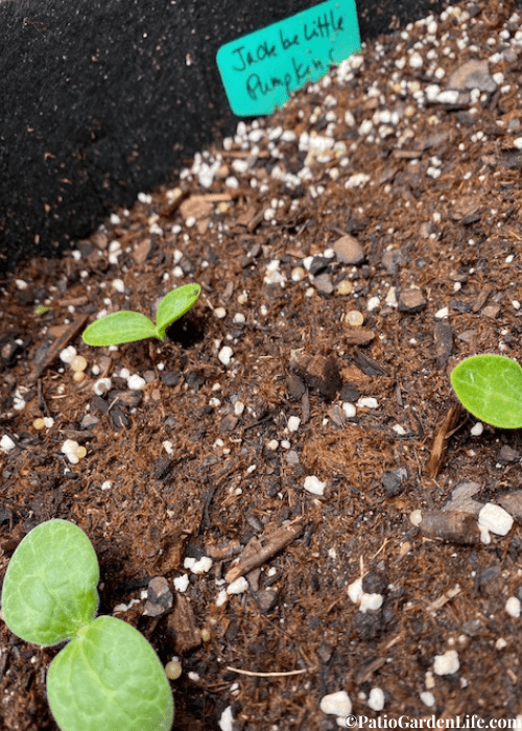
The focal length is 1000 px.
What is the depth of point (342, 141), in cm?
40.3
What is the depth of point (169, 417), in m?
0.36
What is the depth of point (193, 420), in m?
0.35
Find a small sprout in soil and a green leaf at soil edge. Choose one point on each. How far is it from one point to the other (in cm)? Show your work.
Small sprout in soil: pixel (140, 322), depth ≈ 35.6 cm
Green leaf at soil edge: pixel (118, 329), depth ≈ 35.3 cm
Gap across the image ≈ 0.8 cm
Depth gap = 35.6 − 35.3 = 0.3 cm
Total distance = √(gap across the image² + depth gap²) = √(0.8² + 0.3²) = 0.9 cm
